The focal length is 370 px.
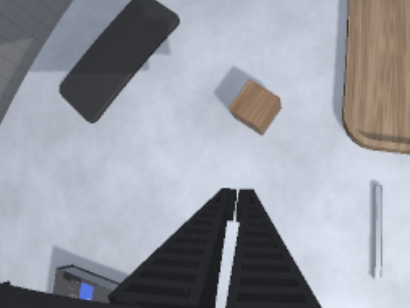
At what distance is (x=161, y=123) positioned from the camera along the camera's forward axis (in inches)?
13.70

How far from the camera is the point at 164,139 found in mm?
344

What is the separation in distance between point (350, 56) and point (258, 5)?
10.9 cm

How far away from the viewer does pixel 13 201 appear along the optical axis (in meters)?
0.381

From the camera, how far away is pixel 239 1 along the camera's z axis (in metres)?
0.352

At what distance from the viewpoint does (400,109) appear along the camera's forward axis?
29.0cm

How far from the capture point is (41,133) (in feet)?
1.263

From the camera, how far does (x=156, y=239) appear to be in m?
0.330

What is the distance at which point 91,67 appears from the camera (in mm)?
372

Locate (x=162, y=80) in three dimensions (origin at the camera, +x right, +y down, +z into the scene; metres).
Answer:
(-0.043, -0.073, 0.356)

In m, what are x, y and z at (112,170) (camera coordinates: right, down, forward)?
(-0.091, 0.016, 0.353)

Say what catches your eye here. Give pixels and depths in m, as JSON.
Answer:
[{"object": "block", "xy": [255, 107], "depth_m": 0.295}, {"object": "phone", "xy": [117, 56], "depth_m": 0.366}]
